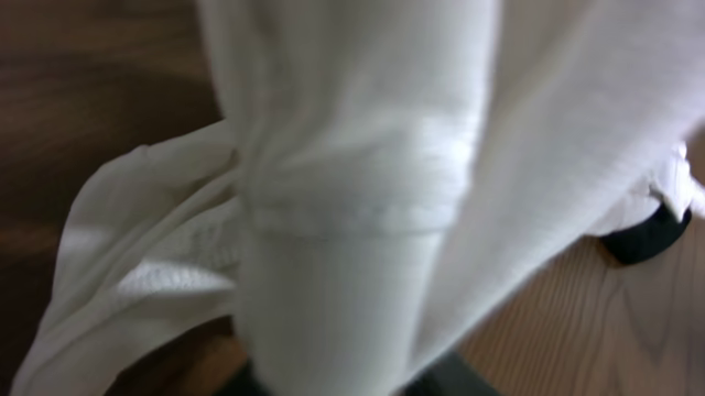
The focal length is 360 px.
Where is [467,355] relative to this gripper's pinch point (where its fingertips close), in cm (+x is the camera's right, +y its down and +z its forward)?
(6.9, 6.2, 12.0)

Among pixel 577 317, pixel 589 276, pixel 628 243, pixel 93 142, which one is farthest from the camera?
pixel 628 243

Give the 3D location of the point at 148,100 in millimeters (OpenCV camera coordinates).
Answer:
(-128, -60, 218)

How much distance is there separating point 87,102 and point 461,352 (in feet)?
0.860

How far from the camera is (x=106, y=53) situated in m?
0.224

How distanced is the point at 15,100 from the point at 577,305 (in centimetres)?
38.8

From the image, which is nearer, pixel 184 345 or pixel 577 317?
pixel 184 345

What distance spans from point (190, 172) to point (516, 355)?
8.87 inches

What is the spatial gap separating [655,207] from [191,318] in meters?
0.426

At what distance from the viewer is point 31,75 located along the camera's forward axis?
0.645ft

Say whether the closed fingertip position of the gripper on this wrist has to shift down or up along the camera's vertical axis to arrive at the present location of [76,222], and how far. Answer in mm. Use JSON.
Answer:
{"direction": "up", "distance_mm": 23}

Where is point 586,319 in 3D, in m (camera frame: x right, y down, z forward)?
(0.178, 0.094, 0.274)

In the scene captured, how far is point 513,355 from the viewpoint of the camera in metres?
0.229

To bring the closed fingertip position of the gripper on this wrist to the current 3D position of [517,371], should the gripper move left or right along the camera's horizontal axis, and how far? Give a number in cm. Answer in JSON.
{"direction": "right", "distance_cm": 10.3}

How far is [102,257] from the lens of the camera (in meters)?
0.156

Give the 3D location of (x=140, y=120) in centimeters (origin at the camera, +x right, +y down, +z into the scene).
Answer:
(-12.7, -4.6, 20.9)

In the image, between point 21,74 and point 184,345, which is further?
point 21,74

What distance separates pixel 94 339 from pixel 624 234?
0.399m

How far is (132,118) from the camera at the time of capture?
0.683 ft

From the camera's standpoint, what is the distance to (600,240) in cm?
33.6

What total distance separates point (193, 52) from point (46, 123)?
0.105m

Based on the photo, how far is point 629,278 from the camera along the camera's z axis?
32.4cm

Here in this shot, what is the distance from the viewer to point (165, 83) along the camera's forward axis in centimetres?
23.1

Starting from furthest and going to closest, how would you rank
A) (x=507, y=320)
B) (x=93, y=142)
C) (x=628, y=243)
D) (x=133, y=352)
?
(x=628, y=243) > (x=507, y=320) > (x=93, y=142) > (x=133, y=352)

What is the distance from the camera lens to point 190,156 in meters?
0.181

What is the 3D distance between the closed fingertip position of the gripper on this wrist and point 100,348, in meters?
0.108
